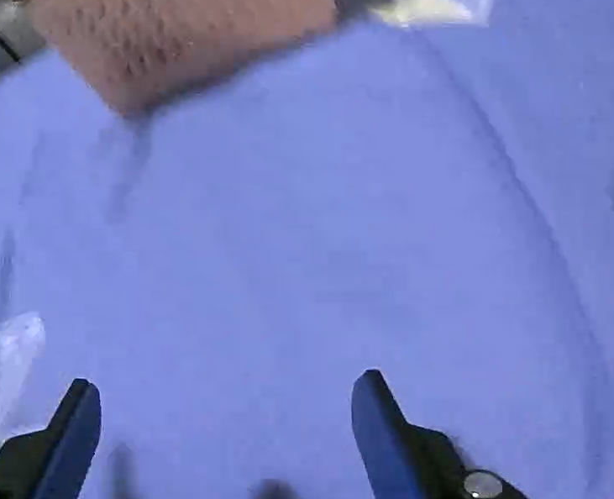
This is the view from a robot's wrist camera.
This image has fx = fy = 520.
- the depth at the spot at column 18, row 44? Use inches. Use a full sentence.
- Relative to the camera, the spot at column 18, row 44 sits at a depth of 25.4 inches.
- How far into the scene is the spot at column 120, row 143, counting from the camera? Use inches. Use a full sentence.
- The distance from the camera to the spot at column 120, row 143 is 11.9 inches.
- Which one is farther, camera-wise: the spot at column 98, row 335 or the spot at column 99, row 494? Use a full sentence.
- Ranking the spot at column 98, row 335 and the spot at column 99, row 494 by depth, the farther comes out as the spot at column 98, row 335.
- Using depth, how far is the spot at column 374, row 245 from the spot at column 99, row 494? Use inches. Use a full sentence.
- The straight-line distance between the spot at column 374, row 245 and the spot at column 99, row 494 is 5.8 inches.
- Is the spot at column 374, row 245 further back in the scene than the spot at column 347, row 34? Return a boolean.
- false
